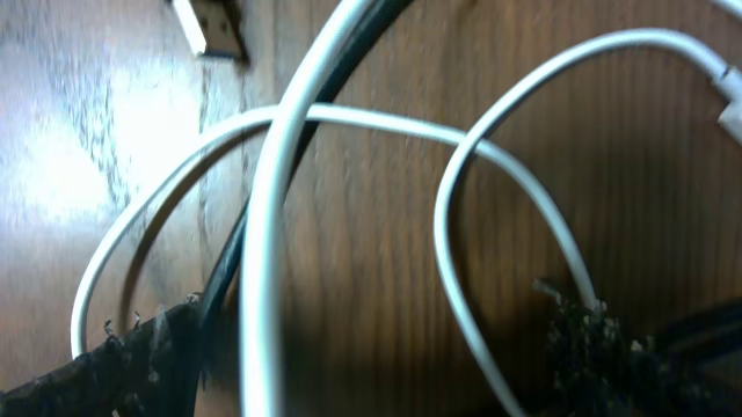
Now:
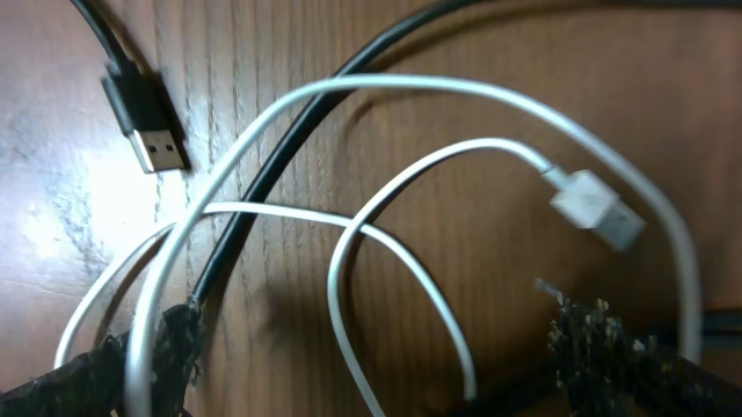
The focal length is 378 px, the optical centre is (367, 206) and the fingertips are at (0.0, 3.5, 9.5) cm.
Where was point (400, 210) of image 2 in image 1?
[524, 122]
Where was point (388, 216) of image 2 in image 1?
[508, 129]
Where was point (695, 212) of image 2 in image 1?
out of view
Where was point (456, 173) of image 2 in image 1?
[598, 76]
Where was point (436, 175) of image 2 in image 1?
[572, 79]
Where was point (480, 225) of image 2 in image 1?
[622, 144]
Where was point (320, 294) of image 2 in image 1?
[415, 232]
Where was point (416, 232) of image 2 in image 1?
[542, 152]
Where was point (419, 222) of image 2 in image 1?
[546, 139]
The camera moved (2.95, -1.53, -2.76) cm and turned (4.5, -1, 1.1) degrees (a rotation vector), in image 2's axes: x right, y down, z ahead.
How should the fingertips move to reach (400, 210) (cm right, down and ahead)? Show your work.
Match in image 1: (524, 122)
Lens distortion: small
With the camera's turn undone = (524, 122) rotated by (-4.5, 1, -1.1) degrees = (528, 149)
Shift in x = 528 - 400 = 128 px
Pixels from centre = 528 - 367 = 161 px
Depth = (focal length × move right - pixels from centre × move ahead) / shift = (378 × 2.95 - 161 × (-2.76)) / 128 = (1115.1 - (-444.36)) / 128 = 1559.46 / 128 = 12.2 cm
Right of the camera = (x - centre x) × depth / focal length = (400 - 367) × 12.2 / 378 = 1.1 cm
Down from the camera = (y - centre y) × depth / focal length = (210 - 206) × 12.2 / 378 = 0.1 cm
Offset = (right, down, depth) - fingertips = (1.1, 0.1, 12.2) - (0.0, 3.5, 9.5) = (1.1, -3.4, 2.7) cm
Would the fingertips close on that exact spot? no
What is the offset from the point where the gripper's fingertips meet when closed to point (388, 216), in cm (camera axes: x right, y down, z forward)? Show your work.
Match in image 1: (508, 129)
Lens distortion: small
With the camera's turn undone = (508, 129) rotated by (-4.5, 1, -1.1) degrees = (512, 156)
Shift in x = 512 - 388 = 124 px
Pixels from centre = 512 - 367 = 145 px
Depth = (focal length × move right - pixels from centre × move ahead) / shift = (378 × 2.95 - 145 × (-2.76)) / 124 = (1115.1 - (-400.2)) / 124 = 1515.3 / 124 = 12.2 cm
Right of the camera = (x - centre x) × depth / focal length = (388 - 367) × 12.2 / 378 = 0.7 cm
Down from the camera = (y - centre y) × depth / focal length = (216 - 206) × 12.2 / 378 = 0.3 cm
Offset = (right, down, depth) - fingertips = (0.7, 0.3, 12.2) - (0.0, 3.5, 9.5) = (0.7, -3.2, 2.7) cm
Would the fingertips close on that exact spot? no
